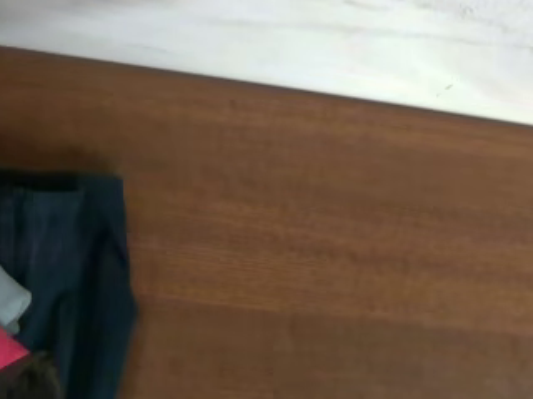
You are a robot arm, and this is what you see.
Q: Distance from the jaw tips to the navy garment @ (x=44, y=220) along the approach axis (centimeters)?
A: About 17.6 cm
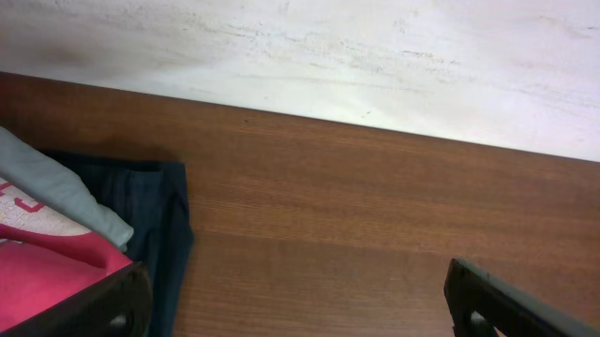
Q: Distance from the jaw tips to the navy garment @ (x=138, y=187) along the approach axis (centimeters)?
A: About 17.5 cm
